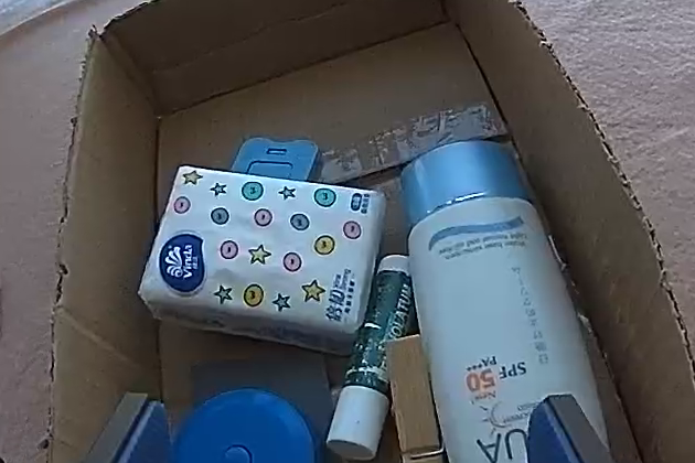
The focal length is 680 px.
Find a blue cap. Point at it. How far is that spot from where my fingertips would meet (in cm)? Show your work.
Where the fingertips would meet: at (351, 416), depth: about 12.9 cm
Blue cap: at (455, 173), depth: about 22.9 cm
Forward = object depth - fingertip depth = 22.9 - 12.9 = 10.0 cm
Right of the fingertips: about 3.6 cm
Down from the fingertips: about -5.5 cm
Straight-line distance = sqrt(forward^2 + right^2 + down^2) = sqrt(10.0^2 + 3.6^2 + (-5.5)^2) = 12.0 cm
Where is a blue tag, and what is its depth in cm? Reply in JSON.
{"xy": [179, 262], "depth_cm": 22.2}
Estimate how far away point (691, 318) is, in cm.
21.0
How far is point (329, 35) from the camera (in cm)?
31.2
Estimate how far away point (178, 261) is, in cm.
22.2
